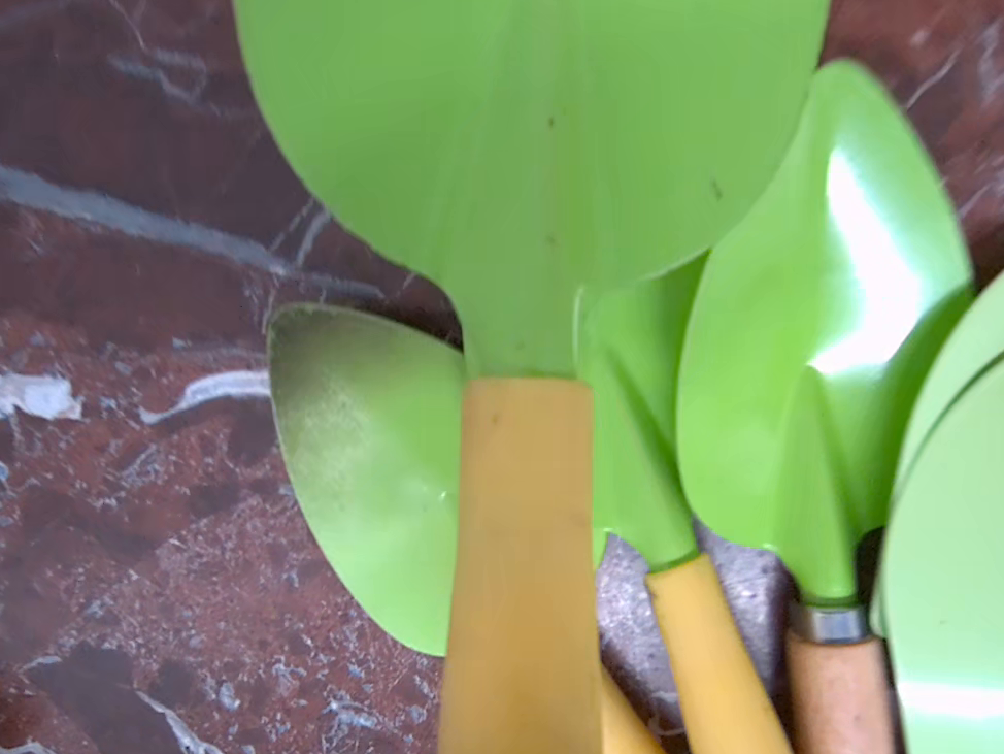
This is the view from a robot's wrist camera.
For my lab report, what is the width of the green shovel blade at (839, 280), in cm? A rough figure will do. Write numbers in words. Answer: Six centimetres.
